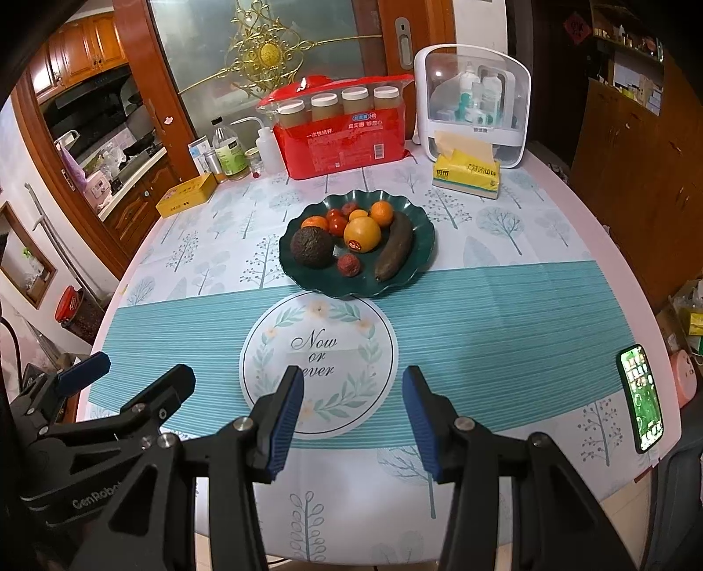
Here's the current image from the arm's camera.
The green plate at <423, 254> and the spot at pixel <509, 210>: which one is nearer to the camera?
(a) the spot at pixel <509, 210> (b) the green plate at <423, 254>
b
How far into the scene is the spot at pixel <334, 119>, counting from the camera?
(a) 73 centimeters (b) 29 centimeters (c) 46 centimeters
c
I want to know how far the green plate at <423, 254> is from the spot at pixel <509, 210>.
(a) 14 centimeters (b) 24 centimeters (c) 41 centimeters
b
Which is nearer in depth, the spot at pixel <428, 489> or the spot at pixel <148, 414>?
(a) the spot at pixel <428, 489> (b) the spot at pixel <148, 414>
b
Tell me whether the spot at pixel <401, 173> is closer to the camera than the spot at pixel <394, 421>.
(a) Yes (b) No
b
In this picture, how far from the camera is the spot at pixel <243, 425>?
(a) 8 centimeters (b) 4 centimeters
a
